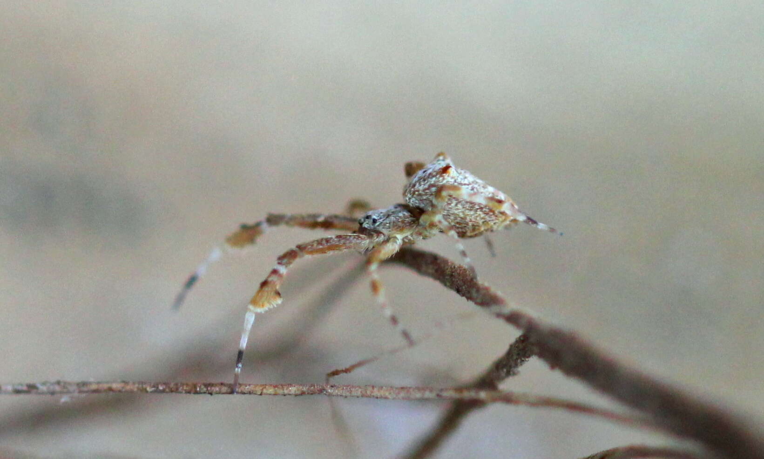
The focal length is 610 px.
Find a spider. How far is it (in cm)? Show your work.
Location: (381, 232)
Edges: (173, 306), (500, 193)
Apparent span = sqrt((500 - 173)**2 + (306 - 193)**2) = 346 px
Physical span ~ 1.1 cm
Depth = focal length * physical span / apparent span = 610 * 1.1 / 346 = 1.9 cm
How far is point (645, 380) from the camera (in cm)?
1.0
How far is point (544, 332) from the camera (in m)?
0.012
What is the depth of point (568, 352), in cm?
1.1
